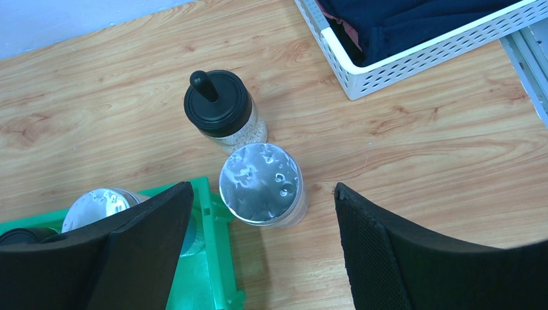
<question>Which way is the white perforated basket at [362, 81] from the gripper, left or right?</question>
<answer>Right.</answer>
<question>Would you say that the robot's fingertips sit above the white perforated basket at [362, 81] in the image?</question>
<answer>No.</answer>
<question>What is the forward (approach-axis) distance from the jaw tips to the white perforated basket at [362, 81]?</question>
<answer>17.3 cm.</answer>
